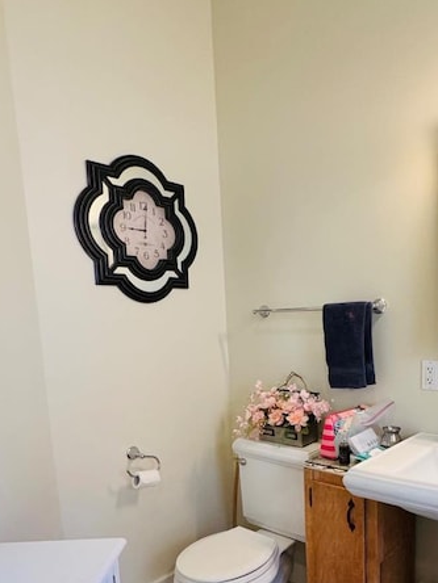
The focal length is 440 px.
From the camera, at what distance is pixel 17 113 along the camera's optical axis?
1777 mm

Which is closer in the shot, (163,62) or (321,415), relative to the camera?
(321,415)

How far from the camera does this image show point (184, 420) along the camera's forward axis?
2.14 m

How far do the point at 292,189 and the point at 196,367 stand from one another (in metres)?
0.95

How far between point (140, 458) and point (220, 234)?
120 centimetres

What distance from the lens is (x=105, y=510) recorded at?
1814mm

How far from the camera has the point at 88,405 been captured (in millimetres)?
1825

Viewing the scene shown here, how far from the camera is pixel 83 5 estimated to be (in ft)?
6.63

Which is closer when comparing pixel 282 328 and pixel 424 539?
pixel 424 539

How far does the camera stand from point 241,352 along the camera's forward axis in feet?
7.56

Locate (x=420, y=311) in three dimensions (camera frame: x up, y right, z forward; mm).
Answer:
(-88, 766, 1629)

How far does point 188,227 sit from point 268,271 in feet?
1.44

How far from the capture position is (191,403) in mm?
2184

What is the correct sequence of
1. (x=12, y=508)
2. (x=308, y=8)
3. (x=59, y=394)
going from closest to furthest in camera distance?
1. (x=12, y=508)
2. (x=59, y=394)
3. (x=308, y=8)

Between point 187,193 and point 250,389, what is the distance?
1.00m

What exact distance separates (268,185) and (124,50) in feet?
2.56

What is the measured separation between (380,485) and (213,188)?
5.62ft

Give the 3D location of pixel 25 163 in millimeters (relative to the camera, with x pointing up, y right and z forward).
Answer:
(406, -654, 1774)

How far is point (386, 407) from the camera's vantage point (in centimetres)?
164

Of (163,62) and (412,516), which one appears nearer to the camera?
(412,516)

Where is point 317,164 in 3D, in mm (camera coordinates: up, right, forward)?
(506, 435, 2018)

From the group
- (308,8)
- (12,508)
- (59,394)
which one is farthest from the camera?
(308,8)

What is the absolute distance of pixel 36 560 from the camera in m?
1.07
